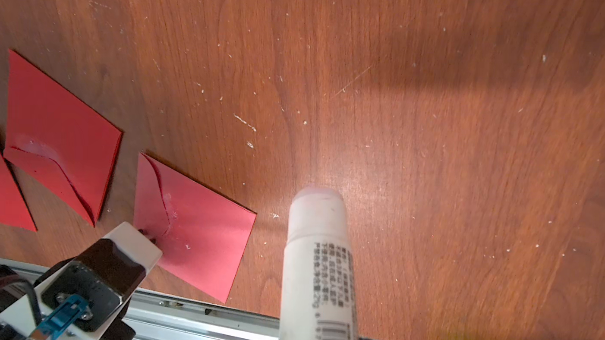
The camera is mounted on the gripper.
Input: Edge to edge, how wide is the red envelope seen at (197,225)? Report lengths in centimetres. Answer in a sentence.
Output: The red envelope seen at (197,225) is approximately 10.5 centimetres in width.
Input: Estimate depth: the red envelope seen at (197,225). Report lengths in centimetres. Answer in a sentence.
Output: From where the picture was taken, the red envelope seen at (197,225) is about 25.2 centimetres away.
